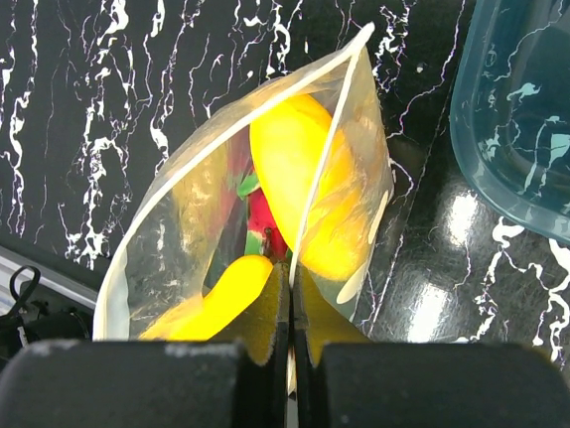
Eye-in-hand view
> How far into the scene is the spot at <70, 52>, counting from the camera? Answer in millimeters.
456 millimeters or so.
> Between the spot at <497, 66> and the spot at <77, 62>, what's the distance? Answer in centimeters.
Straight line: 43.5 centimeters.
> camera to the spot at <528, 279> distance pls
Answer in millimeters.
About 302 millimeters.
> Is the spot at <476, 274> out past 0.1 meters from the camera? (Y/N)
Y
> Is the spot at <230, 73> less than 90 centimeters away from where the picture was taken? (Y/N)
Y
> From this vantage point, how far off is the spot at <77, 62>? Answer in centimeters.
Roughly 45.3 centimeters.
